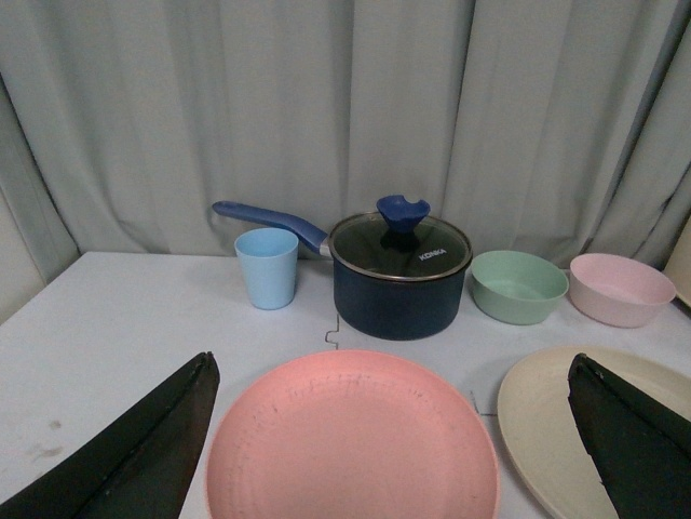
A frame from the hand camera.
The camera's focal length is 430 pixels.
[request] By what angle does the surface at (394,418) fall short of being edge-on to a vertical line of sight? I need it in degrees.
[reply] 88
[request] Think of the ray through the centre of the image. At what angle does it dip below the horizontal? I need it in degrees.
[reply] 30
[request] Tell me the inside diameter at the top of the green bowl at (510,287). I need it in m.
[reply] 0.11
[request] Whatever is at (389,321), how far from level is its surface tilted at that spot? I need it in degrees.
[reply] 85
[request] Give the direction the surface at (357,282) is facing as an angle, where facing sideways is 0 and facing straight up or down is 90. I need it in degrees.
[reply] 8
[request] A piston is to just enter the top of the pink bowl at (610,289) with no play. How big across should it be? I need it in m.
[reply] 0.11
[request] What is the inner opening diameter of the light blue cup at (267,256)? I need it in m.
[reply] 0.07
